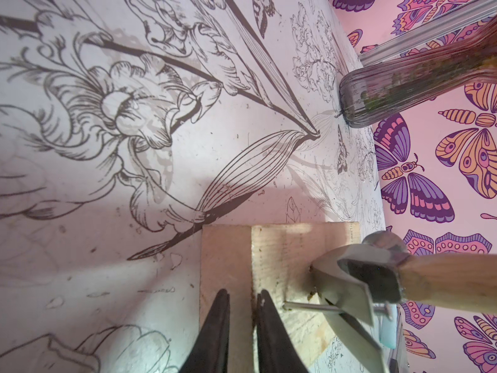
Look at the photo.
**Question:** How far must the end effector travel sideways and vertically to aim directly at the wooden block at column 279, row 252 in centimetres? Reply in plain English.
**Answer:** The horizontal and vertical correction to target the wooden block at column 279, row 252 is 1.9 centimeters to the right and 0.2 centimeters up.

